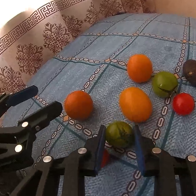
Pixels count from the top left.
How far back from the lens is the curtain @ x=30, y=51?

37.4 cm

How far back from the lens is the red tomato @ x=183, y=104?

10.2 cm

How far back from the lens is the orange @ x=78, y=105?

13.8 cm

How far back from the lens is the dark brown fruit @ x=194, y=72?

11.3 cm

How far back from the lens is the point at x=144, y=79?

15.4 cm

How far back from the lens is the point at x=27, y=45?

35.7 cm

